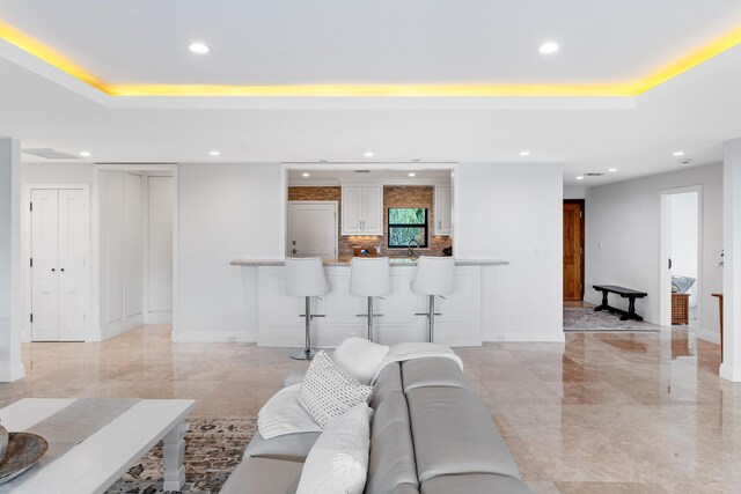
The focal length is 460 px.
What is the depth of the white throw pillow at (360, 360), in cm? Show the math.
Edges: (341, 342), (380, 368)
Physical size ~ 27.5 cm
Size in pixels = sqrt((380 - 341)**2 + (368 - 342)**2) = 47 px
Depth = focal length * physical size / size in pixels = 460 * 27.5 / 47 = 269.1 cm
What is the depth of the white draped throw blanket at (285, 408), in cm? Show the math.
Edges: (257, 432), (303, 410)
Physical size ~ 25.7 cm
Size in pixels = sqrt((303 - 257)**2 + (432 - 410)**2) = 51 px
Depth = focal length * physical size / size in pixels = 460 * 25.7 / 51 = 231.8 cm
